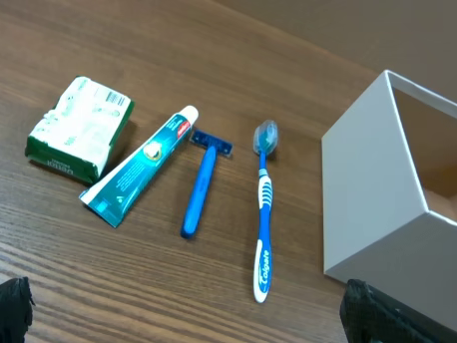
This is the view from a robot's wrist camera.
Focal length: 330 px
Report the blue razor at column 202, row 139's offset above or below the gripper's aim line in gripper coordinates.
2.9 cm down.
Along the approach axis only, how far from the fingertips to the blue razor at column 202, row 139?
22.6 cm.
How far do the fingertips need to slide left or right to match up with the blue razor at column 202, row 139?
1.3 cm right.
